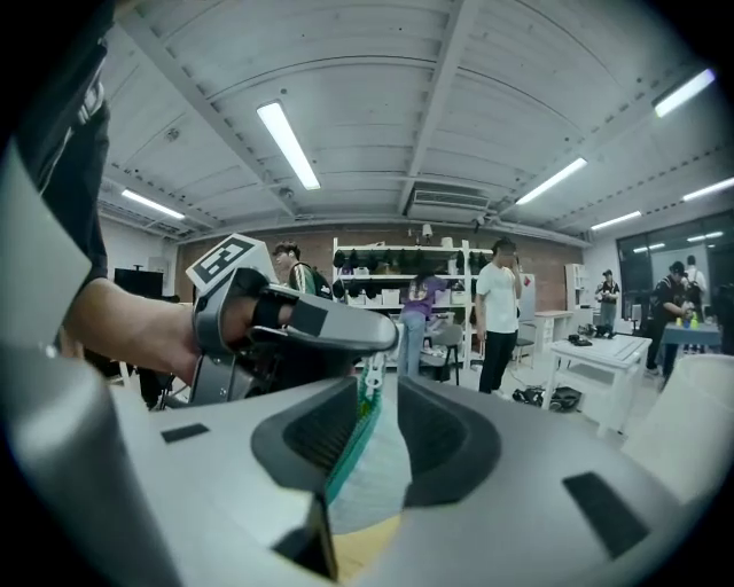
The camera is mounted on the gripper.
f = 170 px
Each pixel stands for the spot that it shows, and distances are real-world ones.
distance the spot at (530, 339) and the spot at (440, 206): around 2.74 metres
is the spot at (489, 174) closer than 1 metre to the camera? no
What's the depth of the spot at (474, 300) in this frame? around 2.60 metres
